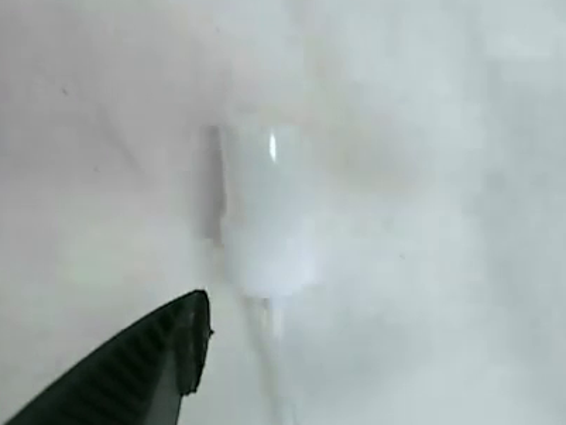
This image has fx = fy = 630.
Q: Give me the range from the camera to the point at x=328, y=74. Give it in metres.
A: Its depth is about 0.142 m.
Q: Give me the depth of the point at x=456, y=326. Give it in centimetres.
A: 17.4 cm, roughly.
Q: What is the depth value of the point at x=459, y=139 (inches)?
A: It's 5.9 in away.
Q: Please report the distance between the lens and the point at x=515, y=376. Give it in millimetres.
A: Roughly 181 mm from the viewpoint.
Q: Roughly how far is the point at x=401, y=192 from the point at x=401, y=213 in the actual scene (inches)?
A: My estimate is 0.2 in.
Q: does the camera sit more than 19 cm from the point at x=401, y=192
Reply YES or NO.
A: NO
